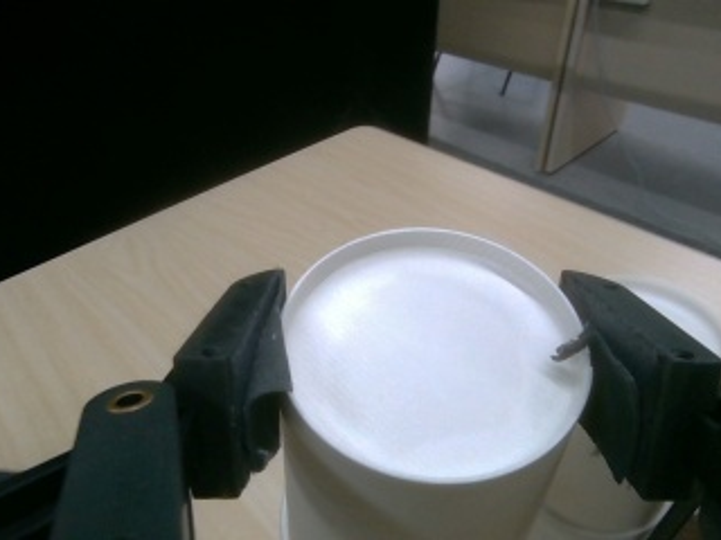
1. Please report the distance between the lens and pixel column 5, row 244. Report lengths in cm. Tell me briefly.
It's 77.1 cm away.
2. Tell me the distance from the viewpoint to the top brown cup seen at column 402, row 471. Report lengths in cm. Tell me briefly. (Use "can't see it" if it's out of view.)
can't see it
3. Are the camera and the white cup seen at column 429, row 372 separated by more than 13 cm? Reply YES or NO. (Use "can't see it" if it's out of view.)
NO
